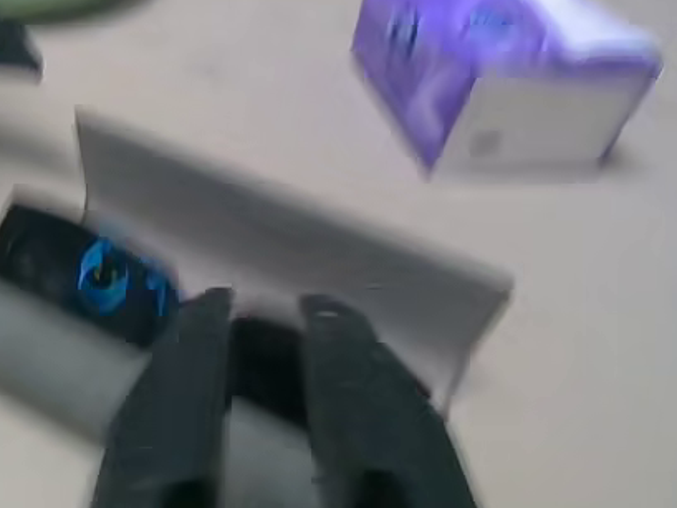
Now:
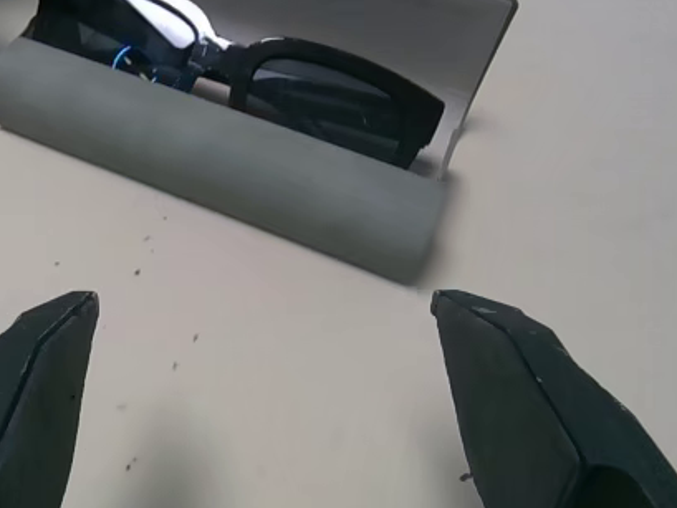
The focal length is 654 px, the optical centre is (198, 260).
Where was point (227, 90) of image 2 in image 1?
hidden
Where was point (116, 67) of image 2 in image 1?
[76, 317]
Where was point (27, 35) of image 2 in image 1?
out of view
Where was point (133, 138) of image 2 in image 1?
[85, 407]
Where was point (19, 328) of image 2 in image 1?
on the gripper
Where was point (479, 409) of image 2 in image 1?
on the gripper
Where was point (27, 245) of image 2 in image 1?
out of view
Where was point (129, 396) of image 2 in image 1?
out of view
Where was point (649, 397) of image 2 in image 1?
out of view
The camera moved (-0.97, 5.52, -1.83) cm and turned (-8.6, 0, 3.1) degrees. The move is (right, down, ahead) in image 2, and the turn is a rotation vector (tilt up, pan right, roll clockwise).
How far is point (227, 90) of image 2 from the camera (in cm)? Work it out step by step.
In image 1: hidden, so can't triangulate
Estimated depth: about 21.2 cm
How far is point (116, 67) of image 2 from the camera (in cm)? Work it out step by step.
In image 1: (76, 317)
Lens distortion: small
Without the rotation = (76, 317) rotated by (8.6, 0, -3.1) degrees = (77, 225)
Shift in y = 225 - 67 = 158 px
Pixels from centre = 225 - 260 = -35 px
Depth = (focal length * move down - pixels from centre * move ahead) / shift = (654 * 5.52 - (-35) * (-1.83)) / 158 = (3610.08 - 64.05) / 158 = 3546.03 / 158 = 22.4 cm
